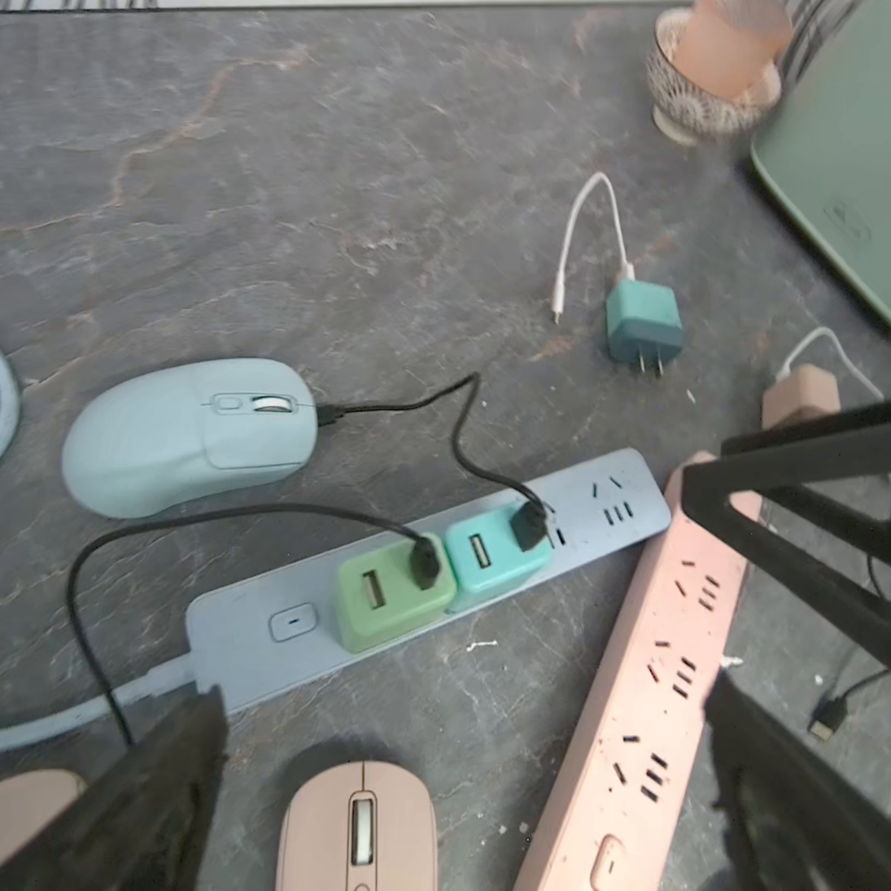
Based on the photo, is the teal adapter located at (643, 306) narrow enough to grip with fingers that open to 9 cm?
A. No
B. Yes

B

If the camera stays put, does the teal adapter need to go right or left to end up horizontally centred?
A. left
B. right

A

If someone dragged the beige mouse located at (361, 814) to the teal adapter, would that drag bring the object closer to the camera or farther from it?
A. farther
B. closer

A

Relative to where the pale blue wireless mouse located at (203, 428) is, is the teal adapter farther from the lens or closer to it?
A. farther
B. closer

A

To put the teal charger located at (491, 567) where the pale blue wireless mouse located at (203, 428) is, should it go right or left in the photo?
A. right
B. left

B

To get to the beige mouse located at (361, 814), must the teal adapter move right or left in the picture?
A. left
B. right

A

